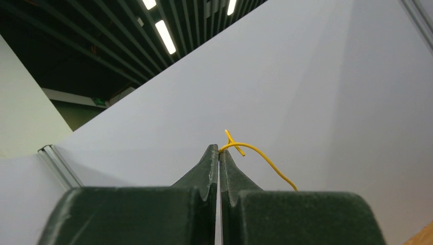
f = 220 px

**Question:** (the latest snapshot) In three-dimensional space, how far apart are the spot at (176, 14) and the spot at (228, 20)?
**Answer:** 1.22 m

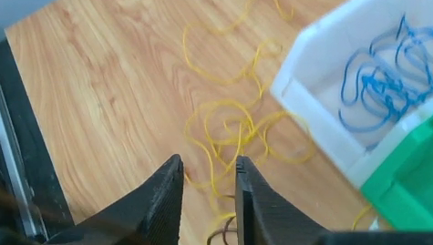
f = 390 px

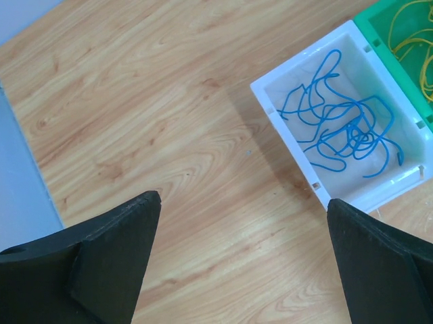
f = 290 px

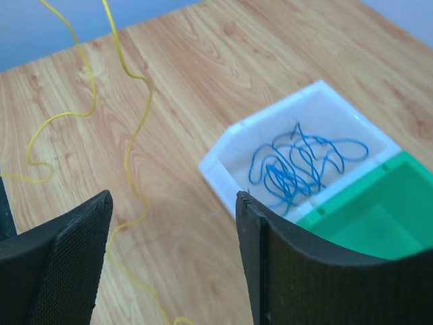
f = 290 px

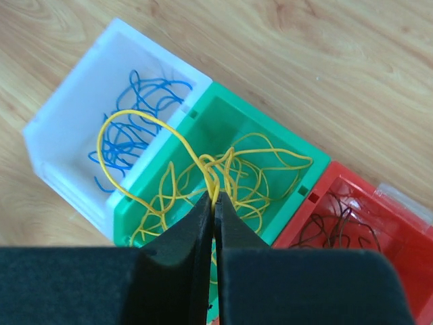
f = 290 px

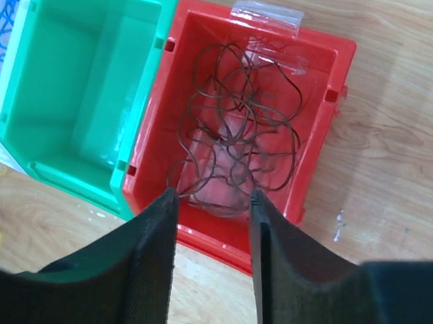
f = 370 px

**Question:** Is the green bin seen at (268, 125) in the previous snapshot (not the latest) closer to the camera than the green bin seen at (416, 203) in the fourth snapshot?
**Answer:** yes

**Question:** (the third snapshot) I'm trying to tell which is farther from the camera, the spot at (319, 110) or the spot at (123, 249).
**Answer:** the spot at (319, 110)

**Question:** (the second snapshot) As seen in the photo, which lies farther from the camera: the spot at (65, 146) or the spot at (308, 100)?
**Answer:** the spot at (65, 146)

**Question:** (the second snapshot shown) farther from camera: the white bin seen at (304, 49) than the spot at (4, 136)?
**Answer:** no

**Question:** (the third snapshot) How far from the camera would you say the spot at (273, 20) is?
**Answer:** 0.38 m

